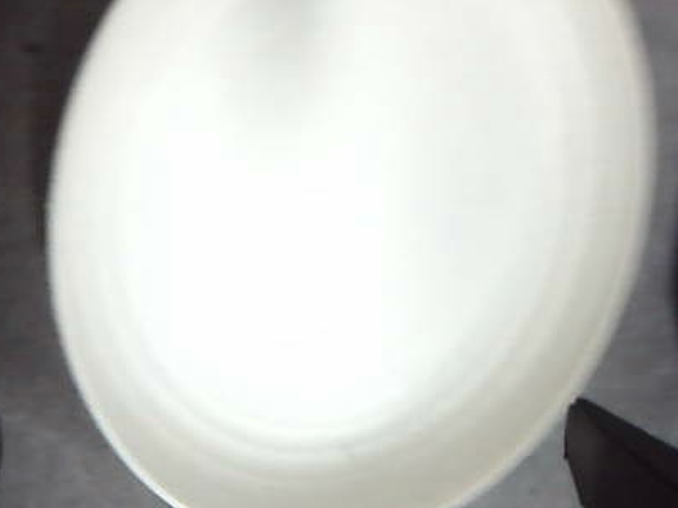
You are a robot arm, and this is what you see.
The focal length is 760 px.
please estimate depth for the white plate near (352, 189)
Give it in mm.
Around 242 millimetres.

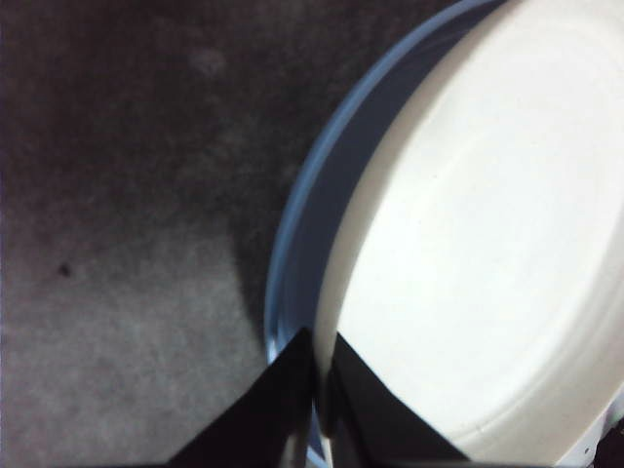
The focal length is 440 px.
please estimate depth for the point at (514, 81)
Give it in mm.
Around 126 millimetres.

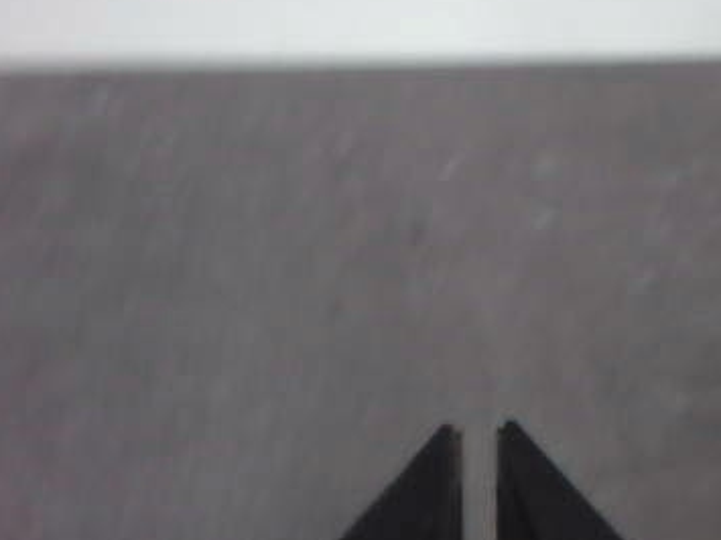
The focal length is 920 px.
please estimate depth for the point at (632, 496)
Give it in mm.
Around 362 millimetres.

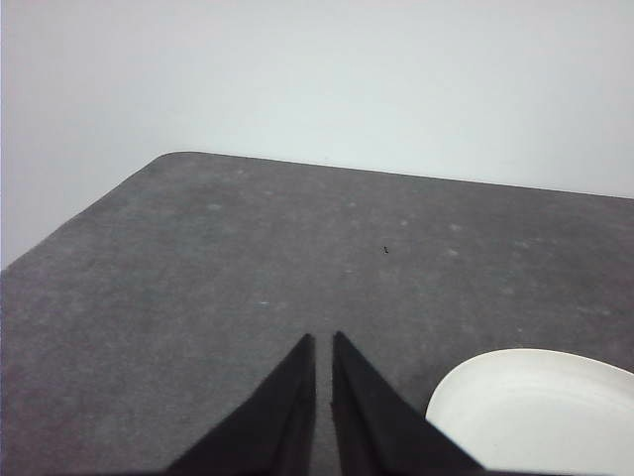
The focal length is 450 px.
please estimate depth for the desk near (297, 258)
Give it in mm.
Around 461 millimetres.

